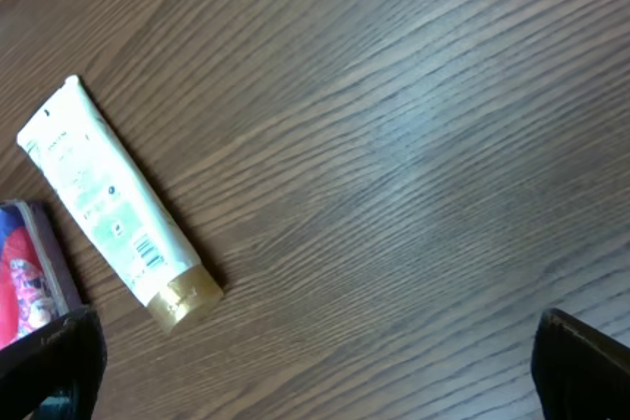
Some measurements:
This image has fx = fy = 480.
**Question:** Is the tube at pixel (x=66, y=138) beyond where the jaws end up after a 17 centimetres advance along their pointing direction? (yes/no)
**Answer:** yes

**Question:** Looking at this frame, should the TCP go left to align with the tube? (yes/no)
**Answer:** yes

